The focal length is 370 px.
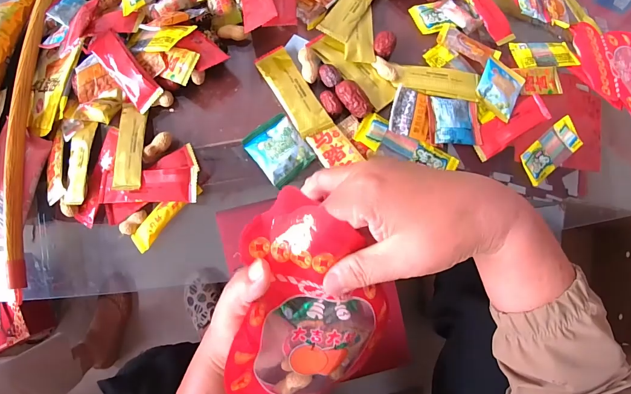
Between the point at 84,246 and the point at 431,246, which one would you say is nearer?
the point at 431,246

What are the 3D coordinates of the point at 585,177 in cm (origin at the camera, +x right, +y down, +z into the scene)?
(74.4, -7.0, 83.5)

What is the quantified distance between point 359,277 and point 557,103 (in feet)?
2.66

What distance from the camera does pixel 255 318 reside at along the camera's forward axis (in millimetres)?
241

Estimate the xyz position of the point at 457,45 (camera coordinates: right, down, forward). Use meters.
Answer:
(0.147, -0.164, 0.353)

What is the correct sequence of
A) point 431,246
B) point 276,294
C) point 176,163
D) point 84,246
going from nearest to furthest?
point 431,246 → point 276,294 → point 176,163 → point 84,246

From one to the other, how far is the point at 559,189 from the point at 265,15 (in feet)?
2.75

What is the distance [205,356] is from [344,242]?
5.96 inches

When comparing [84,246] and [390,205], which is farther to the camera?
[84,246]

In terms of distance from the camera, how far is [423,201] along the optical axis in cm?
20.5

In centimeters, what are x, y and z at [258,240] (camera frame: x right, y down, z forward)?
(-3.7, 2.8, 23.6)

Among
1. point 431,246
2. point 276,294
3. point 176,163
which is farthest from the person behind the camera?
point 176,163

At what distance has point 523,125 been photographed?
1.140ft

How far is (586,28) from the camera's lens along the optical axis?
0.37m

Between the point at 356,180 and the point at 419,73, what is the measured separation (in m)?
0.19

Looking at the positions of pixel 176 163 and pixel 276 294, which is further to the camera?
pixel 176 163

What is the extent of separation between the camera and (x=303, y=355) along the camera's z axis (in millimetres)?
269

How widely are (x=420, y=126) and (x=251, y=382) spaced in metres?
0.27

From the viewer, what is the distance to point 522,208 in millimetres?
210

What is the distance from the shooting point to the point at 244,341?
9.25 inches

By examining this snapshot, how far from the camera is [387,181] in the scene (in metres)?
0.21

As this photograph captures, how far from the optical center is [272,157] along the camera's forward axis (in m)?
0.33

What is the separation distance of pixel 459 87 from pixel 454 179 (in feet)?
0.59
